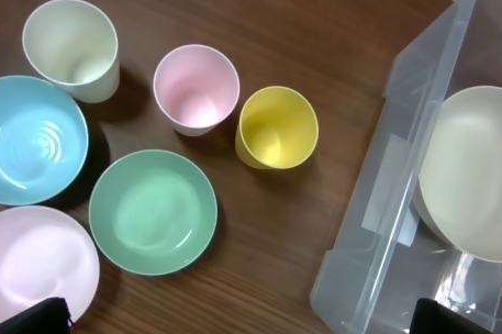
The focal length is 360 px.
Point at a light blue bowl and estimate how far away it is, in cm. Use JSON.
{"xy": [18, 129], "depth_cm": 36.1}
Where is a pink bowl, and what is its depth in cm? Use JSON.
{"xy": [28, 262], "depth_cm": 35.4}
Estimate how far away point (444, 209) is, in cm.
42.2
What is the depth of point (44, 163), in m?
0.363
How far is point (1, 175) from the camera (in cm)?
35.3
